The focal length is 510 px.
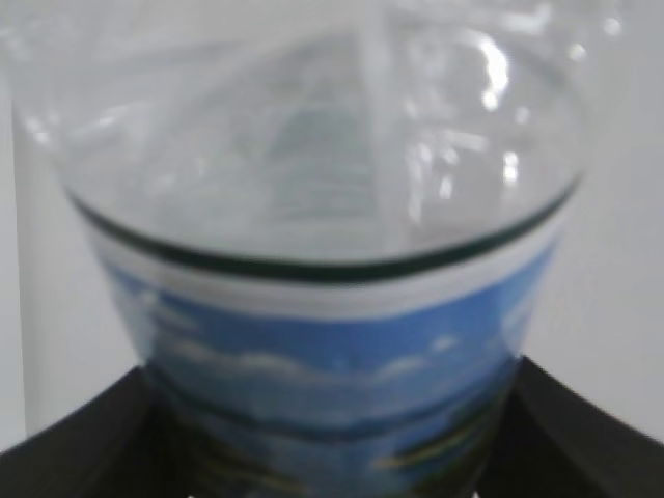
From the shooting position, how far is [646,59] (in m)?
0.328

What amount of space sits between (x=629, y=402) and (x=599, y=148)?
170 mm

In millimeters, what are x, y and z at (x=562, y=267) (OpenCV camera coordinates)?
(156, 25, 350)

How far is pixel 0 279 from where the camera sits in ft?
1.267

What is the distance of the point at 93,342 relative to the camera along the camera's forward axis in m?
0.390

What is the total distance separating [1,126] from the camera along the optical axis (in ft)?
1.326

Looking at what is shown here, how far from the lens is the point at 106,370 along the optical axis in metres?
0.388

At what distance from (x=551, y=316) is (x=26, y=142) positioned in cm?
41.5

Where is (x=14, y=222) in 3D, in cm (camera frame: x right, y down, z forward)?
(-25.0, -0.6, 40.1)

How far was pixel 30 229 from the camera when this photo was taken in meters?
0.398

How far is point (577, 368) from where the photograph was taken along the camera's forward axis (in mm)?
349

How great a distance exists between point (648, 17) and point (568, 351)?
0.225 meters

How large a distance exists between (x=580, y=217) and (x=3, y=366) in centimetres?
42.2

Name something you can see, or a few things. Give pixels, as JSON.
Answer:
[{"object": "bottle", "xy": [333, 209]}]

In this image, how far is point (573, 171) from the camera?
0.348 metres
